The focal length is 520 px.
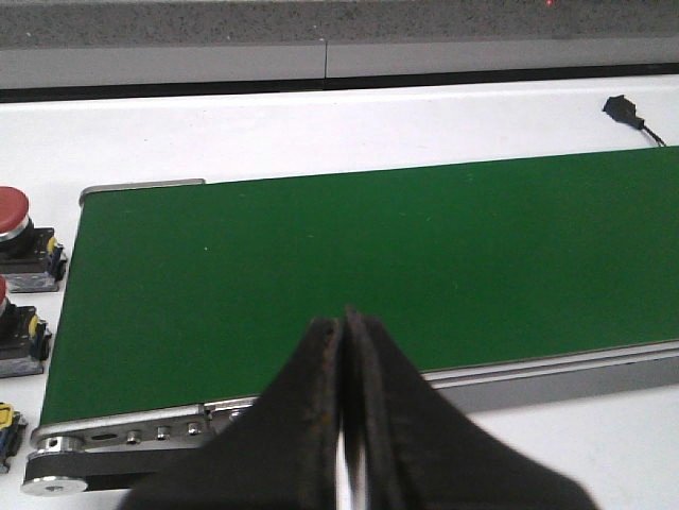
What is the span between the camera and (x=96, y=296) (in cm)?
29.4

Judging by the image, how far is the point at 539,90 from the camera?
542mm

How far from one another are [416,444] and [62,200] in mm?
431

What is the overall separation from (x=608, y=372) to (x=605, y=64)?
39.5 centimetres

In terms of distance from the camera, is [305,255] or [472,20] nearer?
[305,255]

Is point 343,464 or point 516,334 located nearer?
point 343,464

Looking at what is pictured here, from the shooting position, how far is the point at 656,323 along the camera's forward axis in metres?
0.297

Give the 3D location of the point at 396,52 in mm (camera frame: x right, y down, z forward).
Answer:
(55, -176, 514)

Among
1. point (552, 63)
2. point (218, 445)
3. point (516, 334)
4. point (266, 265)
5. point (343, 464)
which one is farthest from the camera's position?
point (552, 63)

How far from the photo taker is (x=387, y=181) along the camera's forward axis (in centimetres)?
35.8

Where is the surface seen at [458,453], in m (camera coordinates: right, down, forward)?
(0.014, 0.025, 0.060)

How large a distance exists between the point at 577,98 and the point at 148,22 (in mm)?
419

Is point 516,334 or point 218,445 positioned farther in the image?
point 516,334

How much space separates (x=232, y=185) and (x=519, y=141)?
0.284 meters

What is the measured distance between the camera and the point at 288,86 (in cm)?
52.8

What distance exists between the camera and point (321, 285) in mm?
304

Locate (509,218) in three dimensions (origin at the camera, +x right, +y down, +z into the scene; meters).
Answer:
(0.111, -0.009, 0.342)

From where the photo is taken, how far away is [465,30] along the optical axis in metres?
0.495

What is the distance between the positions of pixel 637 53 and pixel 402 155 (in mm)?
301

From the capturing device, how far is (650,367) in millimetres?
308

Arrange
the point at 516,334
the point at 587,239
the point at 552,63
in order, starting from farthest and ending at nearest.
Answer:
1. the point at 552,63
2. the point at 587,239
3. the point at 516,334

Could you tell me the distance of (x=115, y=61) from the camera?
480 mm

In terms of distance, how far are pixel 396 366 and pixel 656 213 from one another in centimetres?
33.5
